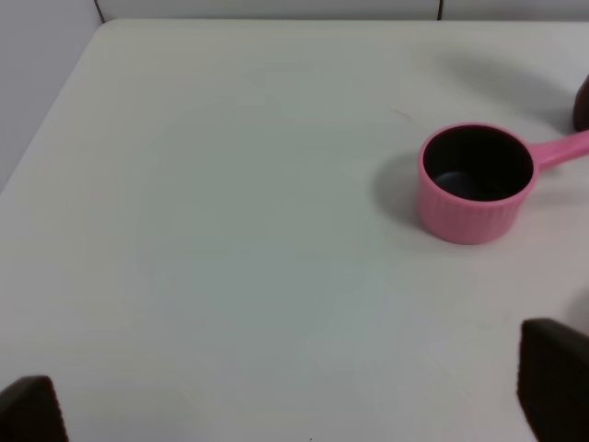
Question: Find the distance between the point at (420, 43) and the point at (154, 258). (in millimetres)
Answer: 382mm

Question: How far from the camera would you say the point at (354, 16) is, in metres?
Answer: 0.683m

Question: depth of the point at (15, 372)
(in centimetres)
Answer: 41.1cm

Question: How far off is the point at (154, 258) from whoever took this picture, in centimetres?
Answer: 46.9cm

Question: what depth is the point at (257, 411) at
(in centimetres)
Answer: 38.0cm

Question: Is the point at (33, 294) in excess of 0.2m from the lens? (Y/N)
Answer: Y

